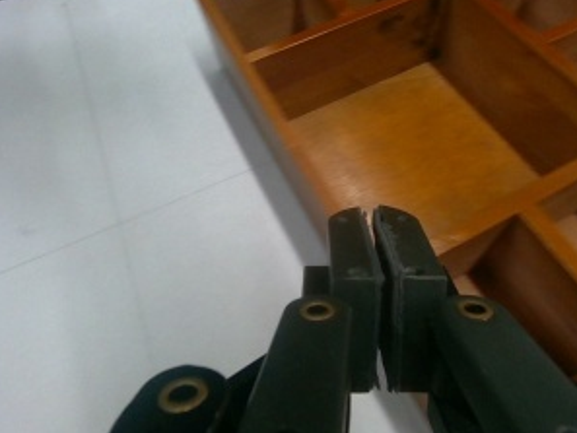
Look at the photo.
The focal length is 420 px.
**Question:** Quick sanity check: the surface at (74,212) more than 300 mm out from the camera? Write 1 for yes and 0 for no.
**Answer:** 0

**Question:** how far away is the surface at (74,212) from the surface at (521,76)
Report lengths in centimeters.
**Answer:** I'd say 24.3 cm.

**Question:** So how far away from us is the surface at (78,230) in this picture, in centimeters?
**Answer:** About 23.6 cm from the camera.

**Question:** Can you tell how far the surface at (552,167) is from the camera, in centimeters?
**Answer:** About 19.9 cm.

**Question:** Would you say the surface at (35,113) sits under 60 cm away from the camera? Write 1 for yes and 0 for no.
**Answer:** 1

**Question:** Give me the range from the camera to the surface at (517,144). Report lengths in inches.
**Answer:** Its depth is about 8.4 in.

